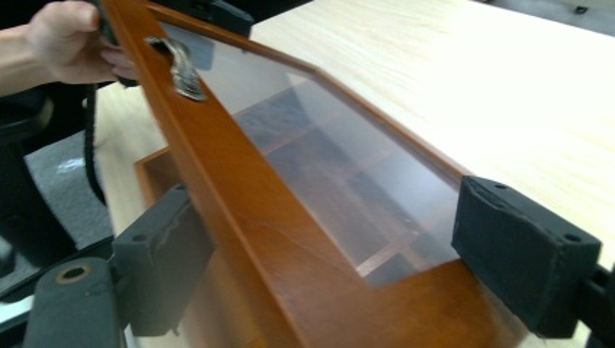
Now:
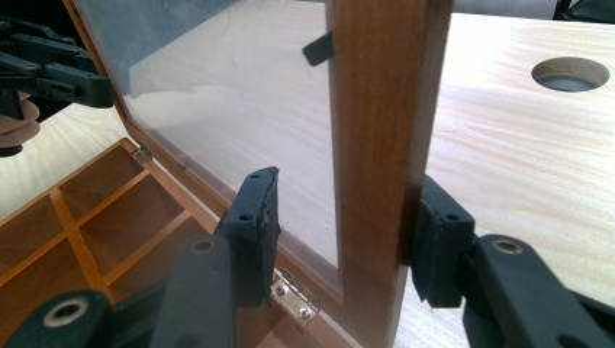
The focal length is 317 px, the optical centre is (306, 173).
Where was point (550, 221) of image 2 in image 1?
out of view
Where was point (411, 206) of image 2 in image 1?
on the gripper
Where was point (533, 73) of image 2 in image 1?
out of view
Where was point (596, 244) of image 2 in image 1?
out of view
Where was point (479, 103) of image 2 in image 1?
out of view
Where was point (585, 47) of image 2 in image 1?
out of view
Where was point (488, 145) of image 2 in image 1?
out of view
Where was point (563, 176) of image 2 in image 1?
out of view
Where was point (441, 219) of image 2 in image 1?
on the gripper
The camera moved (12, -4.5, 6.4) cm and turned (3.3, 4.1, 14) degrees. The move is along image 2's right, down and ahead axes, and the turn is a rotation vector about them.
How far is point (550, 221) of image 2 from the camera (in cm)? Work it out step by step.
Same point in image 1: out of view, so can't triangulate
Depth: about 18.2 cm
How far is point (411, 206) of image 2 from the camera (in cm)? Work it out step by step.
Same point in image 1: it moves with the camera, so can't triangulate
Depth: about 6.9 cm
